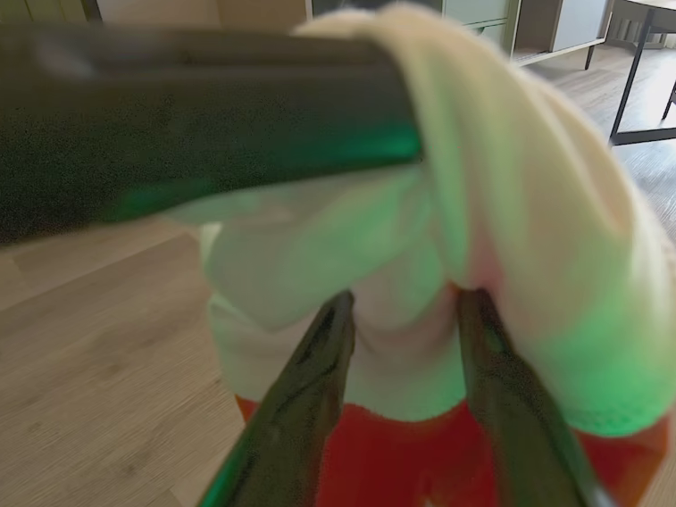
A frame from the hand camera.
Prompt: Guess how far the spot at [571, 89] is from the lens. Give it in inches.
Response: around 74.2 inches

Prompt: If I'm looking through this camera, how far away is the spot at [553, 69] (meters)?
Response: around 2.182 meters

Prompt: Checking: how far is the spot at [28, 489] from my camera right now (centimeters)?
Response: around 64.0 centimeters

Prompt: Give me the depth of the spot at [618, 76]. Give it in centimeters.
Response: around 207.1 centimeters

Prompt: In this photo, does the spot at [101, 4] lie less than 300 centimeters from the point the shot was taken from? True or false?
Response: true

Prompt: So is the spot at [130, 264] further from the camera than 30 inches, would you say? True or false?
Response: true

